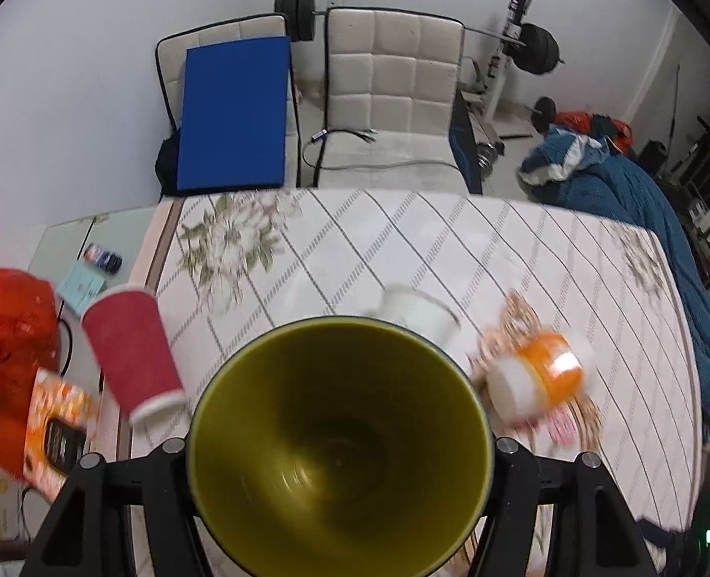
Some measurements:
Which is the more faraway one, point x=127, y=153 or point x=321, y=58?
Answer:
point x=321, y=58
Tell me how far into the scene point x=469, y=418 sits, measured from the camera.
Answer:
approx. 0.076 meters
If I drew a straight line from point x=321, y=58 to point x=83, y=202, how long would it be?
Answer:
approx. 1.567 meters
